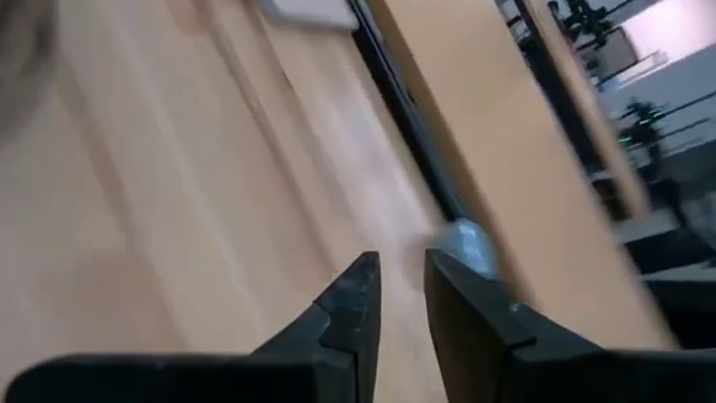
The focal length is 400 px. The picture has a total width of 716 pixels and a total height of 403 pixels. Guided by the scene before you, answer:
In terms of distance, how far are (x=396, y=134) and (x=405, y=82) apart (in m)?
0.086

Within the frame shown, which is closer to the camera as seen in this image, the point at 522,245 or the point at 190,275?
the point at 190,275

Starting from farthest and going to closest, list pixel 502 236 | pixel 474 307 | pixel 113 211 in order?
pixel 502 236, pixel 113 211, pixel 474 307

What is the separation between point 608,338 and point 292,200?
561 mm

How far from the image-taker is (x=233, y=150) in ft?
0.904

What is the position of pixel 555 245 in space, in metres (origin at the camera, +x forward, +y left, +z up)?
(0.591, -0.296, -0.065)

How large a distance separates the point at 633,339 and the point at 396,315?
589 mm

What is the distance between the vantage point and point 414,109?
1.528 ft

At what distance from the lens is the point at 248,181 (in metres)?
0.274

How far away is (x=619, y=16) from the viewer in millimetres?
3029

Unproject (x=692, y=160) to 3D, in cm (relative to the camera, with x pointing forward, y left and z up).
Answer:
(238.3, -205.6, 25.3)

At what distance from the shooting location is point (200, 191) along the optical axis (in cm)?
24.7

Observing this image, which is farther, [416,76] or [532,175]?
[532,175]

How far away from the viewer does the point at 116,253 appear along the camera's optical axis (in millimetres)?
201

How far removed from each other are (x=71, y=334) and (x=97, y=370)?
7.03 inches

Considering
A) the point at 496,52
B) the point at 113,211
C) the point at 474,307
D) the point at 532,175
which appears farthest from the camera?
the point at 496,52

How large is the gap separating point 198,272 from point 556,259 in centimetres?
51.4

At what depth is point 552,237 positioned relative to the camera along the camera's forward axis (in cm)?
59.6

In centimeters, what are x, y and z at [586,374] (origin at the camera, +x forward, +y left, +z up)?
(4.2, -2.5, -1.9)

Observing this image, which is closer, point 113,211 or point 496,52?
point 113,211

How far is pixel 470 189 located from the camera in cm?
47.4

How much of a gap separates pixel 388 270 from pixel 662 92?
11.971 feet

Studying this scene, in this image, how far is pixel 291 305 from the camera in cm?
25.8
